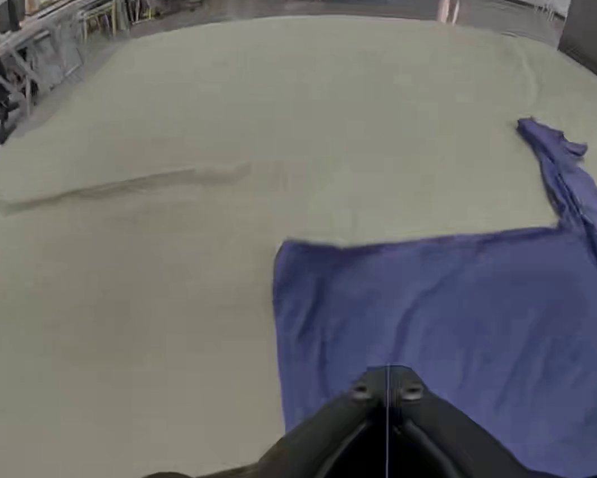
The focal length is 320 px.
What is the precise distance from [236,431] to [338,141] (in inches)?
15.66

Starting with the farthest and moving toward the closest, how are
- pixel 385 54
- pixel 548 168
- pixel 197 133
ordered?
1. pixel 385 54
2. pixel 197 133
3. pixel 548 168

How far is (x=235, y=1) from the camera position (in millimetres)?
3672

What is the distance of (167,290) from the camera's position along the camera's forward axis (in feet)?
1.087

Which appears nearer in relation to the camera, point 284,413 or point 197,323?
point 284,413

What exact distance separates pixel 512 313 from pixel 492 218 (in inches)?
5.51

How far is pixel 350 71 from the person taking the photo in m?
0.637

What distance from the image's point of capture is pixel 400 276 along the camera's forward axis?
1.014ft

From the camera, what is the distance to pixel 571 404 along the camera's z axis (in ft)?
0.628

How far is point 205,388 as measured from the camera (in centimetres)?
26.5

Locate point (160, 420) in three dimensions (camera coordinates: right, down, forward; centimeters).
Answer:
(-13.4, 15.9, 24.8)

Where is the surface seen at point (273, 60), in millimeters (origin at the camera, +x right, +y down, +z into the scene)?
(-82, -426, 704)

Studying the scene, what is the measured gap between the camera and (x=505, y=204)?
0.359 m

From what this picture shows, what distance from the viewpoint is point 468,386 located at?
227 mm

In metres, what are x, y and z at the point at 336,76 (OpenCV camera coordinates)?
(0.066, -0.342, 0.617)

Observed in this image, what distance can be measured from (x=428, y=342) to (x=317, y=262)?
0.449 feet

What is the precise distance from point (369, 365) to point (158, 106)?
61.9cm

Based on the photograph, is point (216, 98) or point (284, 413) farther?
point (216, 98)

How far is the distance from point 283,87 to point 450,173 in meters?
0.376

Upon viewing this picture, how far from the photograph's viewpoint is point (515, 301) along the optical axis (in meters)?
0.264

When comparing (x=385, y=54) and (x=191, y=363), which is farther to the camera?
(x=385, y=54)

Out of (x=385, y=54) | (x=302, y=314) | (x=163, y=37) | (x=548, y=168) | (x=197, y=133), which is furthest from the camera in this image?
(x=163, y=37)

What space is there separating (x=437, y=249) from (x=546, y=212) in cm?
19.1
